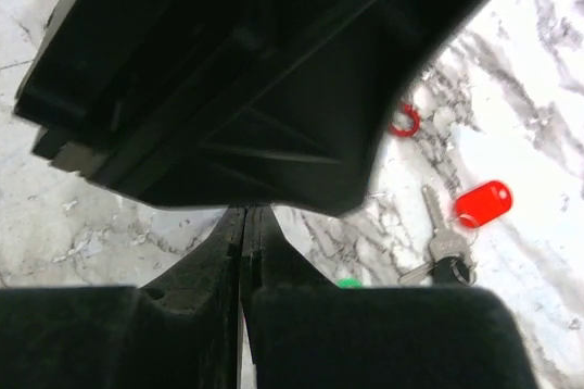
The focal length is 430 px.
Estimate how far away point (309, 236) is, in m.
0.251
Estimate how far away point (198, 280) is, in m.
0.081
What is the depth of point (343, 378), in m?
0.030
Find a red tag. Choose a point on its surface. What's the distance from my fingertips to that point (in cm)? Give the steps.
Where the fingertips would meet: at (248, 211), depth ≈ 14.9 cm
Red tag: at (486, 202), depth ≈ 27.4 cm
Forward = object depth - fingertip depth = 27.4 - 14.9 = 12.5 cm
Right of the fingertips ≈ 14.8 cm
Down from the fingertips ≈ 1.0 cm
Total distance = sqrt(forward^2 + right^2 + down^2) = sqrt(12.5^2 + 14.8^2 + 1.0^2) = 19.4 cm
